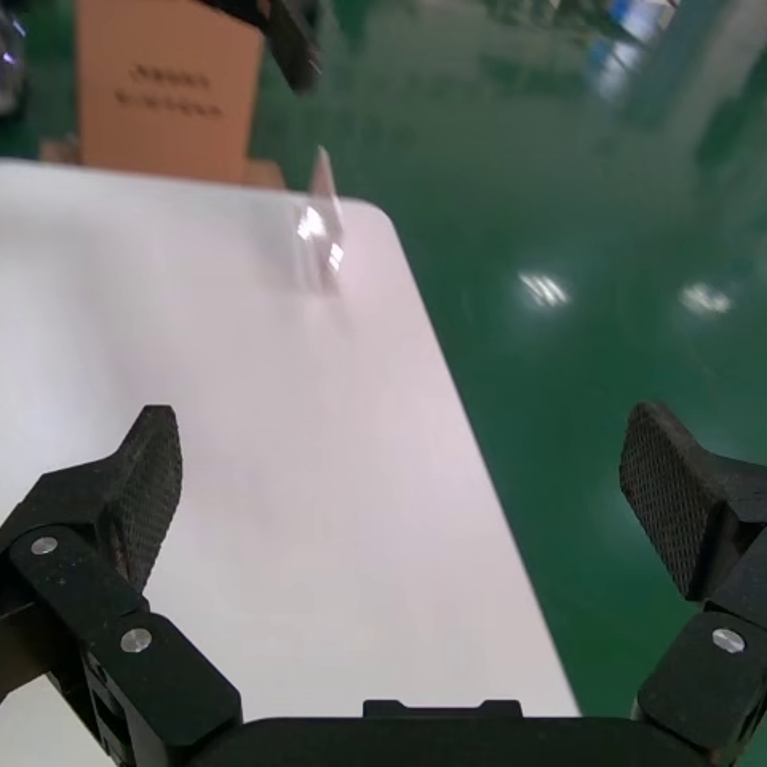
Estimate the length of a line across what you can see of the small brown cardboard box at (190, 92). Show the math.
Physical span ~ 37.3 cm
Edges: (77, 92), (256, 92)
Span in the image = 256 - 77 = 179 px
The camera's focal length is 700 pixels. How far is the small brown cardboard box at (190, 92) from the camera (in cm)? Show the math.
Distance from the camera = focal length * physical span / span in the image = 700 * 37.3 / 179 = 145.9 cm
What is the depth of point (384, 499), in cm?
68.5
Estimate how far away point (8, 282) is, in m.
0.77
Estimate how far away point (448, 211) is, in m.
2.12
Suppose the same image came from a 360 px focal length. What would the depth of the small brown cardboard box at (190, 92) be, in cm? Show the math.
Distance from the camera = focal length * physical span / span in the image = 360 * 37.3 / 179 = 75.0 cm
